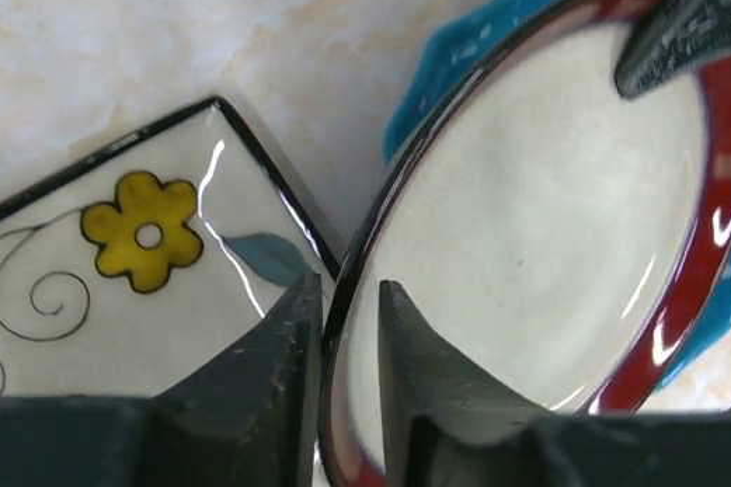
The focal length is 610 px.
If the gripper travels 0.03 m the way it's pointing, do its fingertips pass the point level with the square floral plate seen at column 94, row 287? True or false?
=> false
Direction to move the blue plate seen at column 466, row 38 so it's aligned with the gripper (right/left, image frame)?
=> left
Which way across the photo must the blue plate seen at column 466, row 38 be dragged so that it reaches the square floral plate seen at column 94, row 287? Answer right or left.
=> left
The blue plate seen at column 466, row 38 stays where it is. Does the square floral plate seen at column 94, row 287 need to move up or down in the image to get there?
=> up
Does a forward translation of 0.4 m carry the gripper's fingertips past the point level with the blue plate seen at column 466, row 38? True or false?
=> true
